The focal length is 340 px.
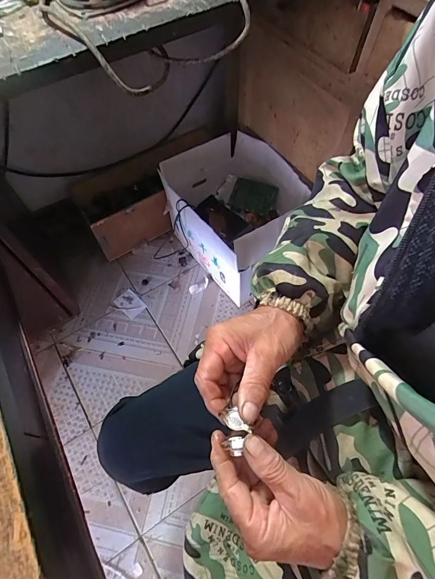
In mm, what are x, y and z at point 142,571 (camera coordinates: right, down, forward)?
(-180, 679, 808)

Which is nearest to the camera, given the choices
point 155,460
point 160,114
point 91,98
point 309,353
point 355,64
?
point 309,353

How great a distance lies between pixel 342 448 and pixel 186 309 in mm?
870

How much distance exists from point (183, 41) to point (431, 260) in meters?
0.411

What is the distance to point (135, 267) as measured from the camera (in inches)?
50.11

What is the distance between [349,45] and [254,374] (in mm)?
683

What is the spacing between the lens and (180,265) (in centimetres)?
127.5

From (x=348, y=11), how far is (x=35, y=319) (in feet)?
3.281

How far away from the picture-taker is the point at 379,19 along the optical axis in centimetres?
58.1

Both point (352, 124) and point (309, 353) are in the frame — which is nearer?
point (309, 353)

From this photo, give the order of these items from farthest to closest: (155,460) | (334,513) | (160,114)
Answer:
(160,114), (155,460), (334,513)

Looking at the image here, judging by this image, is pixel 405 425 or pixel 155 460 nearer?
pixel 405 425

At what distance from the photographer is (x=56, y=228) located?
1.233m

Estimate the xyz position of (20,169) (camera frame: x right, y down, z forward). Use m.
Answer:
(-0.642, -0.391, 1.097)

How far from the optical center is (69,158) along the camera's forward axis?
46.37 inches

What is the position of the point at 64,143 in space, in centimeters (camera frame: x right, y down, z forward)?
(-49.3, -47.1, 108.1)

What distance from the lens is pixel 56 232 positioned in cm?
123.1

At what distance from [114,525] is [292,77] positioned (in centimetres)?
121.3

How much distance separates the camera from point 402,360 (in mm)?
256

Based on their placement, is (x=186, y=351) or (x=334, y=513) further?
(x=186, y=351)

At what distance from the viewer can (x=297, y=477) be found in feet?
0.892

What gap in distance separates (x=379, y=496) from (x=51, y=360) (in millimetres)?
1058

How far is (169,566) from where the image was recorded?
32.19 inches
